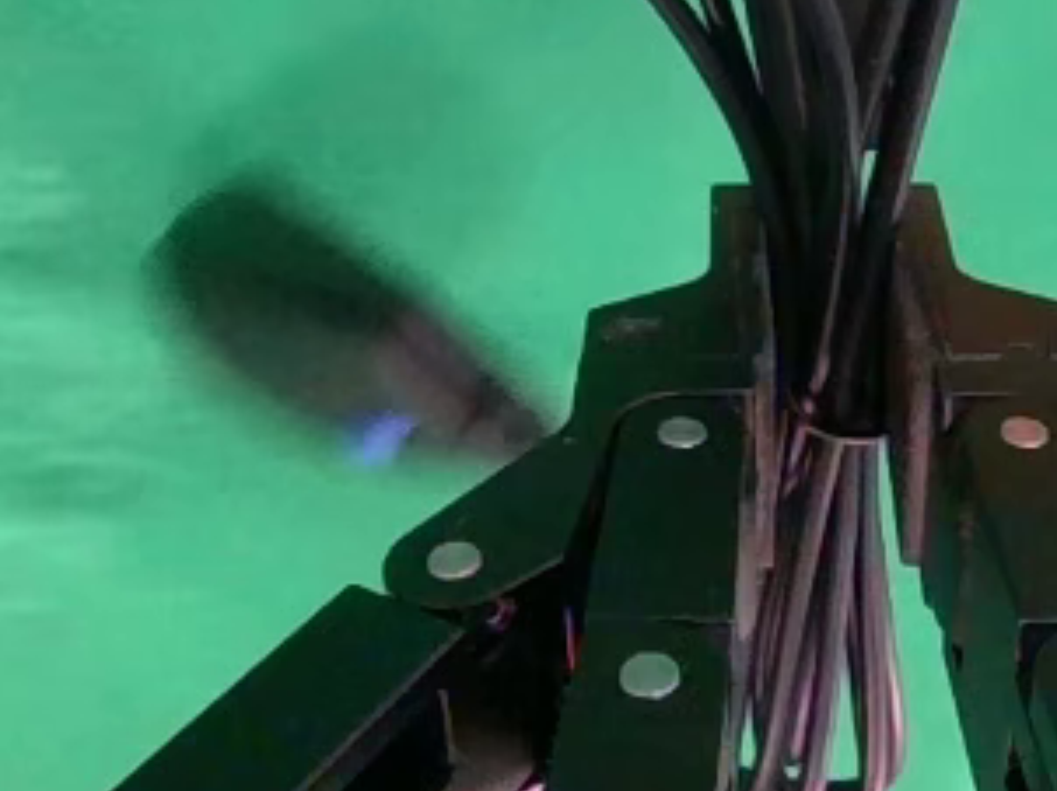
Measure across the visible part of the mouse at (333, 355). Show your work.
Physical size ≈ 3.9 cm
Endpoints: (289, 411), (398, 275)
Size in pixels = sqrt((398 - 289)^2 + (411 - 275)^2) = 174 px
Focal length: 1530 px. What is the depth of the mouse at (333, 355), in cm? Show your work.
Distance from the camera = focal length * physical size / size in pixels = 1530 * 3.9 / 174 = 34.3 cm
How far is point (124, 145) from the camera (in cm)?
31.5
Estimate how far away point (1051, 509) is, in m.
0.11
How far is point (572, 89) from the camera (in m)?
0.36
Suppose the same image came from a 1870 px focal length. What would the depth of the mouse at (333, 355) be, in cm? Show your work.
Distance from the camera = focal length * physical size / size in pixels = 1870 * 3.9 / 174 = 41.9 cm
